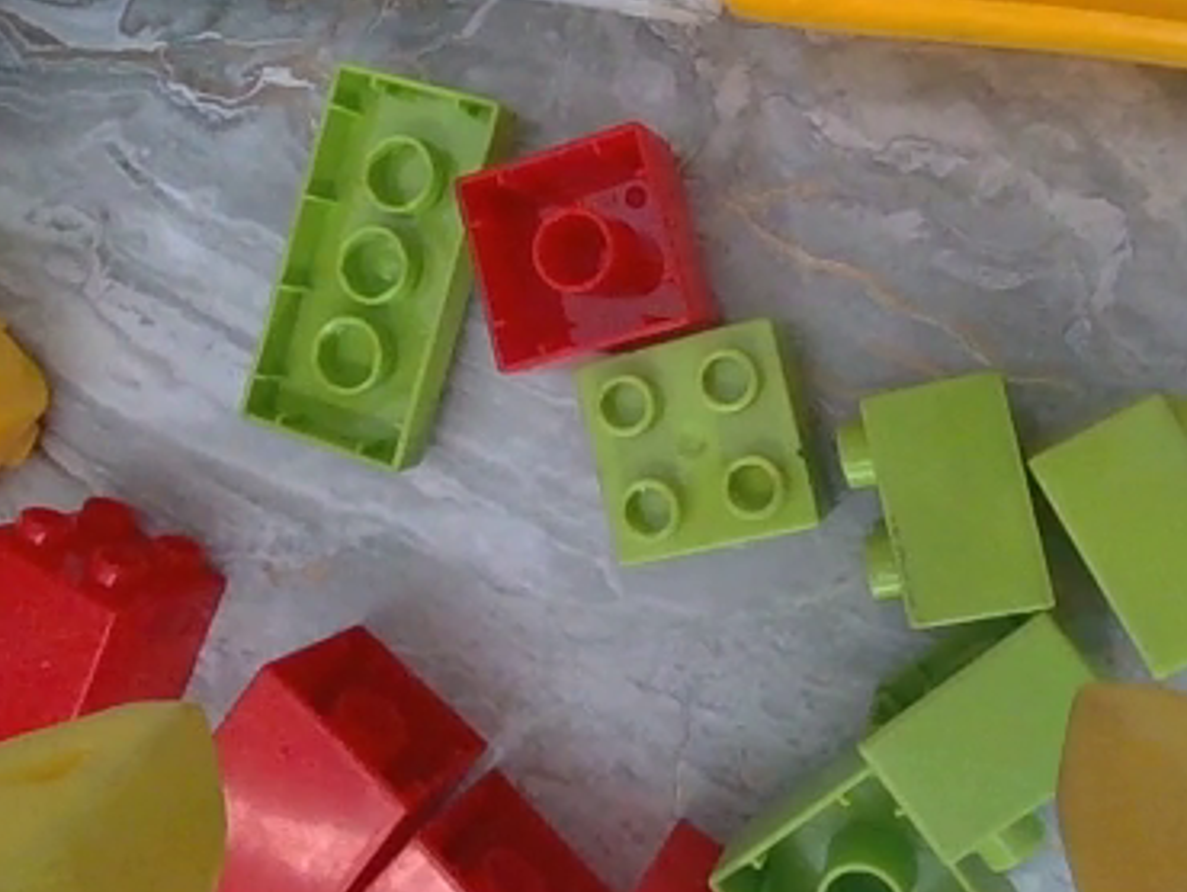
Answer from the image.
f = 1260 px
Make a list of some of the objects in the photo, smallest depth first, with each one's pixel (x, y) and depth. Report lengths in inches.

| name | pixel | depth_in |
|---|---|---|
| green toy brick | [973, 762] | 6.4 |
| green toy brick | [957, 540] | 6.5 |
| green toy brick | [697, 441] | 7.4 |
| red toy brick | [588, 245] | 7.6 |
| green toy brick | [373, 290] | 8.5 |

